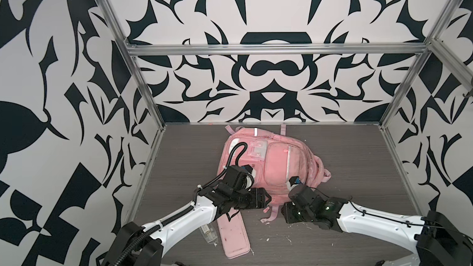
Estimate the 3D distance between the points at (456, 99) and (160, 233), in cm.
101.4
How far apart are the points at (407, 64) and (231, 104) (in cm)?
81.9
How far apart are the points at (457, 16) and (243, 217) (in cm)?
105.2
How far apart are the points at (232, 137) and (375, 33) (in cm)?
72.9
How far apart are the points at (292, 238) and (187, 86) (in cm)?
81.7
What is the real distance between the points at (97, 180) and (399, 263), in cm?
96.0
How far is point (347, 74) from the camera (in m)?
1.067
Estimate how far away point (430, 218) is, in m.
0.470
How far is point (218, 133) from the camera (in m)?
1.236
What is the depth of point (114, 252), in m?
0.438
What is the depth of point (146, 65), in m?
1.033
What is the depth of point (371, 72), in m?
1.068
